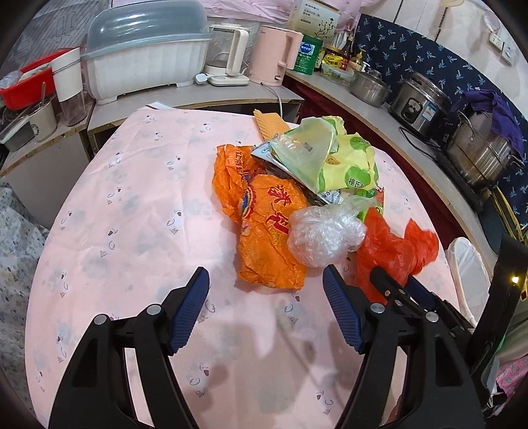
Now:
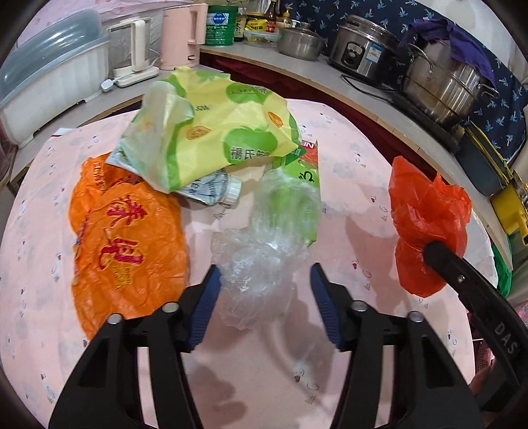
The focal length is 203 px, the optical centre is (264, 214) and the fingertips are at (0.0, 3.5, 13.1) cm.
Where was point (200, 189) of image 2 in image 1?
[328, 196]
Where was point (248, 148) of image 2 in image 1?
[358, 181]
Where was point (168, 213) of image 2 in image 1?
[305, 206]
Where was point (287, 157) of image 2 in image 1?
[367, 191]
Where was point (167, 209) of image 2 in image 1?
[303, 203]
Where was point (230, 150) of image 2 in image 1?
[349, 179]
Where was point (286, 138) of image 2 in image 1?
[372, 179]
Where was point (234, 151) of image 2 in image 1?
[351, 180]
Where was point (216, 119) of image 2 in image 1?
[342, 156]
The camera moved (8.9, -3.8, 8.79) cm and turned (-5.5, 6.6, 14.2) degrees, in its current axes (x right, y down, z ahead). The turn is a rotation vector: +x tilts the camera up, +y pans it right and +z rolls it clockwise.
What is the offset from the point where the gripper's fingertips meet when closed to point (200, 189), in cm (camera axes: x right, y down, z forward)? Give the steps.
In image 1: (328, 196)
Lens distortion: small
With the camera's turn undone = (328, 196) rotated by (5.5, -6.6, -14.2) degrees = (296, 165)
Shift in x = 296 - 200 = 96 px
Pixels from centre = 296 - 264 = 32 px
Depth = (focal length * move right - pixels from centre * move ahead) / shift = (203 * 8.9 - 32 * 8.79) / 96 = (1806.7 - 281.28) / 96 = 1525.42 / 96 = 15.9 cm
Right of the camera: about -5.2 cm
Down from the camera: about -2.0 cm
Offset = (right, down, depth) - fingertips = (-5.2, -2.0, 15.9) - (0.0, 3.5, 13.1) = (-5.2, -5.5, 2.8) cm
Would the fingertips close on that exact spot? no
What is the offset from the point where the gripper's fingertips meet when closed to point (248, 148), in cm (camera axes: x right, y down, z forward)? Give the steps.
In image 1: (358, 181)
Lens distortion: too large to triangulate
Estimated depth: about 15.9 cm
Right of the camera = (x - centre x) * depth / focal length = (248 - 264) * 15.9 / 203 = -1.3 cm
Down from the camera = (y - centre y) * depth / focal length = (148 - 214) * 15.9 / 203 = -5.2 cm
Offset = (right, down, depth) - fingertips = (-1.3, -5.2, 15.9) - (0.0, 3.5, 13.1) = (-1.3, -8.7, 2.8) cm
Would the fingertips close on that exact spot? no
